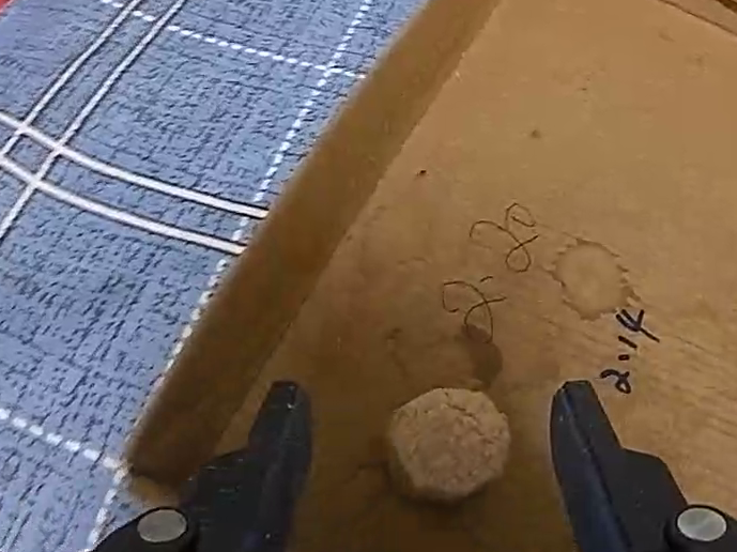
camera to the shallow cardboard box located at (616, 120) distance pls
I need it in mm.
240mm
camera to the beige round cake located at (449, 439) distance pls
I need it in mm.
144mm
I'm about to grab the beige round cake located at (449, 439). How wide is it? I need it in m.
0.03m
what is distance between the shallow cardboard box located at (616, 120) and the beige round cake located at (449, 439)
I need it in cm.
15cm
